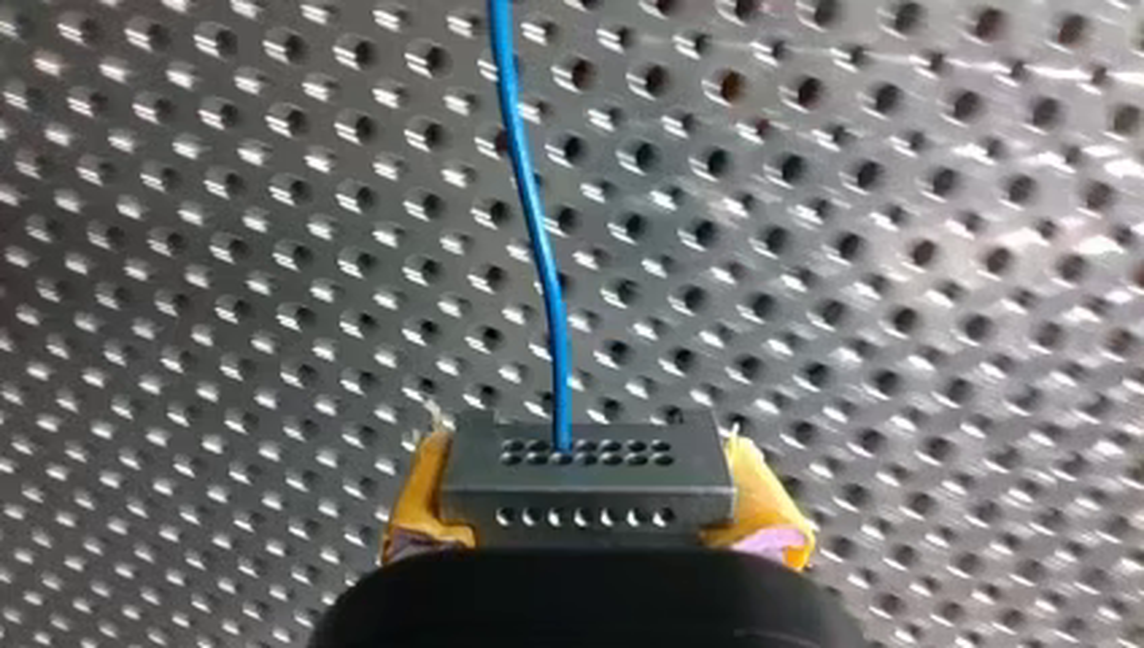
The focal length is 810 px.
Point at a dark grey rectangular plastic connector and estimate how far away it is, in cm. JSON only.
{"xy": [630, 492], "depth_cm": 11.1}
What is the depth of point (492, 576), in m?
0.079
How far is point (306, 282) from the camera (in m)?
0.250
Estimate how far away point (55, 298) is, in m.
0.263
